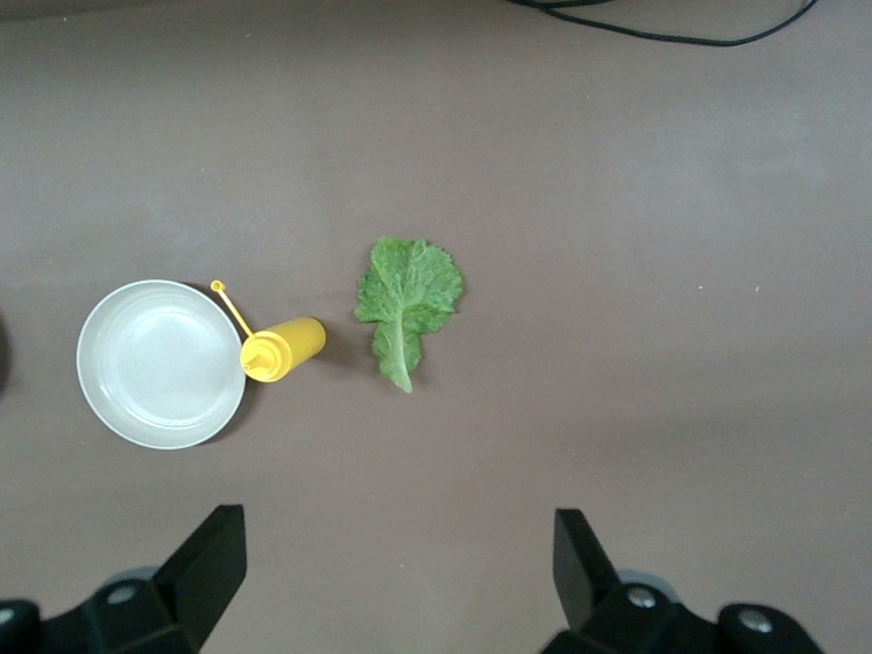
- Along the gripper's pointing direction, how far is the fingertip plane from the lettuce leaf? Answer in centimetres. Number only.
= 43.4
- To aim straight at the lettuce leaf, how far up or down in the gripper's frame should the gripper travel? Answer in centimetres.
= 3.9 up
